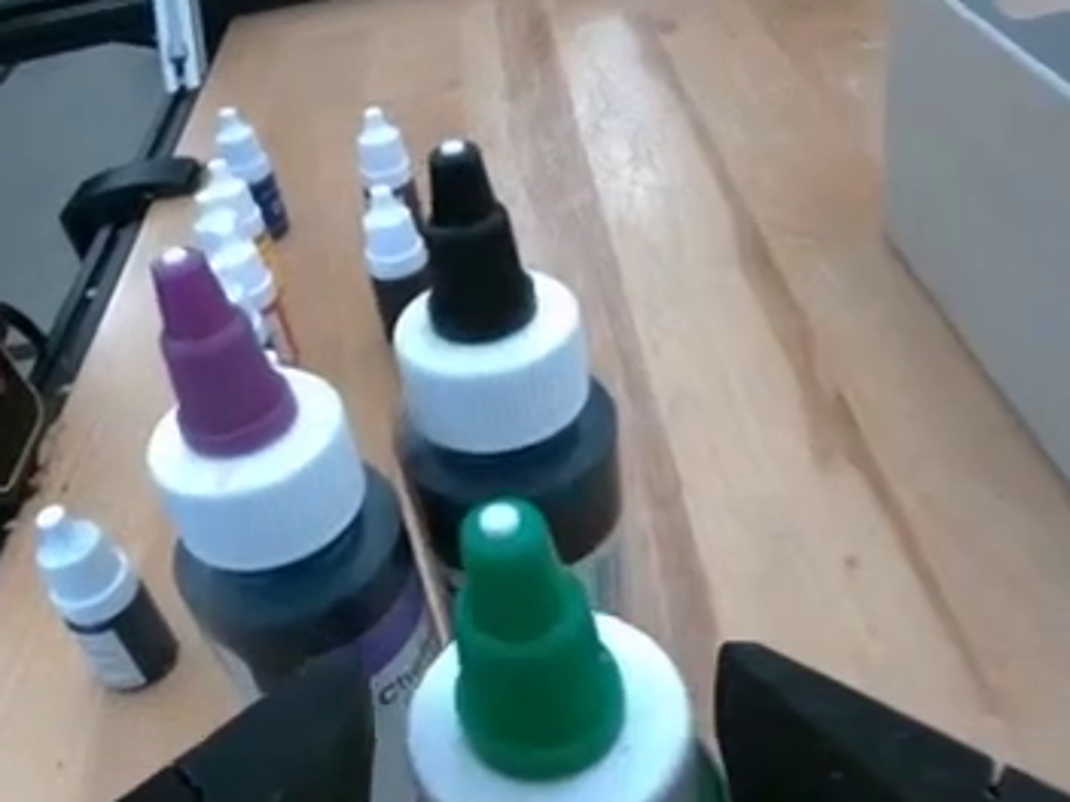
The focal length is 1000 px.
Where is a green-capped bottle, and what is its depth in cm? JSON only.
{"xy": [547, 766], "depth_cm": 8.5}
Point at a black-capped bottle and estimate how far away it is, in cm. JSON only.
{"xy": [495, 370], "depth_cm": 13.5}
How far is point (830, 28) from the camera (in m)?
0.429
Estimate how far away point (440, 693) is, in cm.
9.5
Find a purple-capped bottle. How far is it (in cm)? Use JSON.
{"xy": [260, 538], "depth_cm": 13.0}
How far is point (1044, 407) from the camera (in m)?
0.228
